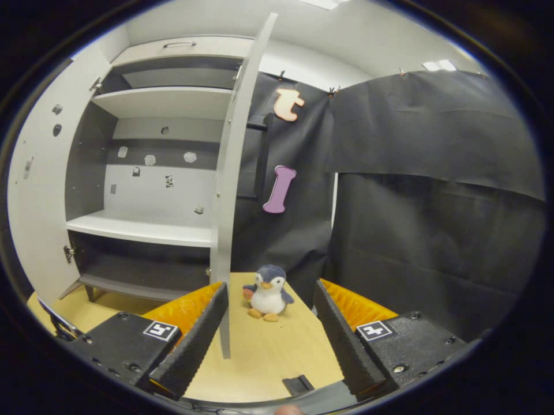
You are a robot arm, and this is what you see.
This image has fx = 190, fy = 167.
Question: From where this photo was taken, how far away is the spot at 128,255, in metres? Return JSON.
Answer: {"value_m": 0.543}

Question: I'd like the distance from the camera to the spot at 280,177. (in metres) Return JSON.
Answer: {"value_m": 1.030}

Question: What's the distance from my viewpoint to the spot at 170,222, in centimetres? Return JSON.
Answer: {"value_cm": 62.4}

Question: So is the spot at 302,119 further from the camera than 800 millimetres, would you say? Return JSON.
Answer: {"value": true}

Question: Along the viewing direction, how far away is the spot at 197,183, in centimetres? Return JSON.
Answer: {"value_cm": 64.5}

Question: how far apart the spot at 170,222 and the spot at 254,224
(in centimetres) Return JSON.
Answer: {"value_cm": 48.5}

